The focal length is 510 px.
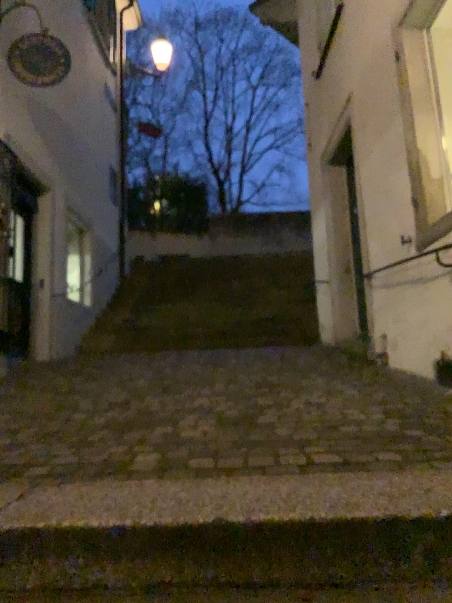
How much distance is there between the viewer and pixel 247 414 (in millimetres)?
2459

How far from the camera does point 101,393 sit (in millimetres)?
3207

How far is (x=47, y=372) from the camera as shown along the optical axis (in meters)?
4.32

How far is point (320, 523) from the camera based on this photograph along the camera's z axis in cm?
122

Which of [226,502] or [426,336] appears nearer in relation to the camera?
[226,502]

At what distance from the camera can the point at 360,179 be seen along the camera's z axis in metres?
4.57

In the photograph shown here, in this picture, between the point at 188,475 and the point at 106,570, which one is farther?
the point at 188,475

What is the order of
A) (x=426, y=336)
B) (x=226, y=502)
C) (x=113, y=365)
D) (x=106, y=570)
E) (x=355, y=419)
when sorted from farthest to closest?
(x=113, y=365)
(x=426, y=336)
(x=355, y=419)
(x=226, y=502)
(x=106, y=570)

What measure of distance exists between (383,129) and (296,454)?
3.09m

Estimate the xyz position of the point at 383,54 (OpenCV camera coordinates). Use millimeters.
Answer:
(1199, -1818, 3836)

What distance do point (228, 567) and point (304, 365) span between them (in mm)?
2956

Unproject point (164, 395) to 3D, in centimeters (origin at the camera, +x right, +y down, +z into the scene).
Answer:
(-36, 60, 305)

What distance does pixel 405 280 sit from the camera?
3717 millimetres

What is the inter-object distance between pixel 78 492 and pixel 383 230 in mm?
3401

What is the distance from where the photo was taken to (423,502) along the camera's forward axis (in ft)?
4.19

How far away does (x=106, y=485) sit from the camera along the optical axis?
1.52 metres

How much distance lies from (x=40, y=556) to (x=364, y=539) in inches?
31.1

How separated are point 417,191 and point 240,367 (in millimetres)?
1865

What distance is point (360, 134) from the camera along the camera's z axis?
4.47 meters

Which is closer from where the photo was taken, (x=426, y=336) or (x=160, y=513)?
(x=160, y=513)

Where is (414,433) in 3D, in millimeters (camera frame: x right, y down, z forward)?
(730, 533, 1958)

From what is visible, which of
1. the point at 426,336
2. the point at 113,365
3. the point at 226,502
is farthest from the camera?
the point at 113,365

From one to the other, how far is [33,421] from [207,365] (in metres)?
1.96
